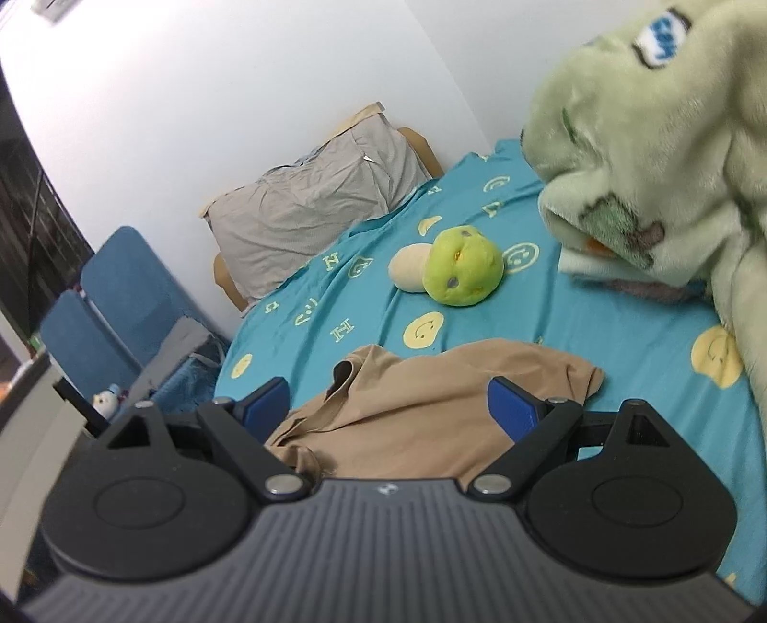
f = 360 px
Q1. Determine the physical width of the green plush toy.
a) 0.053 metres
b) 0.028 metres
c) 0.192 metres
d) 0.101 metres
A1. d

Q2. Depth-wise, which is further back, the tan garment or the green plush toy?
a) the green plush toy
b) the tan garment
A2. a

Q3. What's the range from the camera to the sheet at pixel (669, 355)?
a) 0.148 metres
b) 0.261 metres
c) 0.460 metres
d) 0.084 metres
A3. b

